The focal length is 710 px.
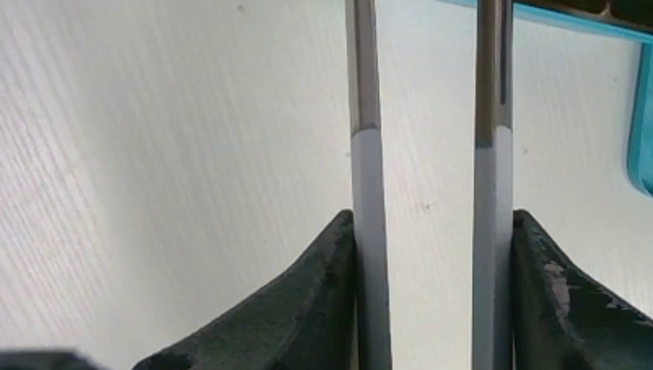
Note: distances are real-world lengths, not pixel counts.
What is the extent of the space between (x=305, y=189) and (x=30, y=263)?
12.0cm

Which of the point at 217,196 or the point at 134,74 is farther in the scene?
the point at 217,196

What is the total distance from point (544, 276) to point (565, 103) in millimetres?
303

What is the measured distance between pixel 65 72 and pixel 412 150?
16.1 centimetres

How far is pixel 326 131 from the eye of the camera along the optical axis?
34.3 centimetres

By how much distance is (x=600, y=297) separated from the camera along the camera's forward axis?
9.2 centimetres

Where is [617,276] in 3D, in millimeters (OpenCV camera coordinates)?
(183, 58, 423)

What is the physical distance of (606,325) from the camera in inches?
3.23

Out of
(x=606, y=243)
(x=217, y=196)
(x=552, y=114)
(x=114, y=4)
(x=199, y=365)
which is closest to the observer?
(x=199, y=365)

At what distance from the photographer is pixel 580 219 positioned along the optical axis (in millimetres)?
402

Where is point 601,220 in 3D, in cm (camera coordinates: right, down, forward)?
(16.6, 2.2, 40.8)

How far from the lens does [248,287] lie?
354 millimetres

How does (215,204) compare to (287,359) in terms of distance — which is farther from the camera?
(215,204)

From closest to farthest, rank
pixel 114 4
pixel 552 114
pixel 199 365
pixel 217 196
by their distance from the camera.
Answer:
pixel 199 365
pixel 114 4
pixel 217 196
pixel 552 114

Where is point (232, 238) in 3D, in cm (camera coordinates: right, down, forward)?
(-4.2, 2.4, 34.5)

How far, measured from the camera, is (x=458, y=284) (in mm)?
390

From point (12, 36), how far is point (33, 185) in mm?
61

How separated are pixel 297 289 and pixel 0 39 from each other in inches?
9.44

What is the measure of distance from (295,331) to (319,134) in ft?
0.852

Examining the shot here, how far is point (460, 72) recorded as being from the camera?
13.95 inches

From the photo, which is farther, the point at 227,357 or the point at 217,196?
the point at 217,196

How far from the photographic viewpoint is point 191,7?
31.0cm

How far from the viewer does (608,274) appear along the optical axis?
1.379ft
